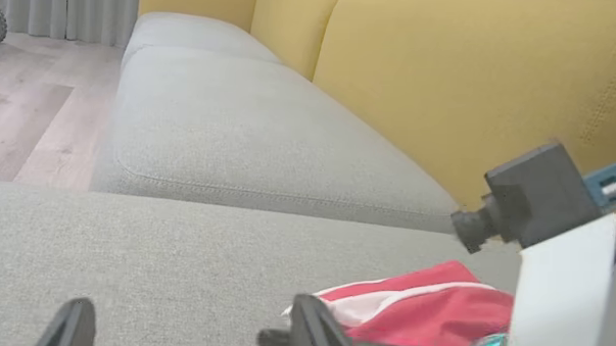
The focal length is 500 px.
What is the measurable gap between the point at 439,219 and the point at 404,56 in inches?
20.50

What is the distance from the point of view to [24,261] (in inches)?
12.69

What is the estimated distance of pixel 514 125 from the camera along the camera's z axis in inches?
33.40

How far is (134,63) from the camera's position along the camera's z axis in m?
1.360

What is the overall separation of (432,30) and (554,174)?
99.2 cm

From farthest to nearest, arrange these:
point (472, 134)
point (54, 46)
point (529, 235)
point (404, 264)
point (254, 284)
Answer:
point (54, 46), point (472, 134), point (404, 264), point (254, 284), point (529, 235)

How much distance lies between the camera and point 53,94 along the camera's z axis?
2093mm

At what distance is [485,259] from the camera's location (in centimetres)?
53.4

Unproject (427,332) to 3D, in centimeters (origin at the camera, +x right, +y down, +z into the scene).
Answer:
(6.9, 9.2, 29.9)

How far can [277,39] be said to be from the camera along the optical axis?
7.377ft

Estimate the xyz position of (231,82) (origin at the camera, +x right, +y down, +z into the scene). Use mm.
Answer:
(-177, -207, 1194)

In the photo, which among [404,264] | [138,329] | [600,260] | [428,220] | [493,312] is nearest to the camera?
[600,260]

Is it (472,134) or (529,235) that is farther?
(472,134)

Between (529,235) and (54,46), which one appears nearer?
(529,235)

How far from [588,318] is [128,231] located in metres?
0.344

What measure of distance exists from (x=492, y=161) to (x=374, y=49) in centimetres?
58.3

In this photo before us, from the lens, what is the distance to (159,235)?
41.3cm

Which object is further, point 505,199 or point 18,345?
point 18,345

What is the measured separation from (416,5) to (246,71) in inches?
16.75

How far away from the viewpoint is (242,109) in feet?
3.139

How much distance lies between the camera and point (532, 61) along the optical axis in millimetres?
853

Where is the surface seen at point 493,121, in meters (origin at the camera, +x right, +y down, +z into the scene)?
(0.282, -0.073, 0.891)

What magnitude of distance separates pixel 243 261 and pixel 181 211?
4.67 inches
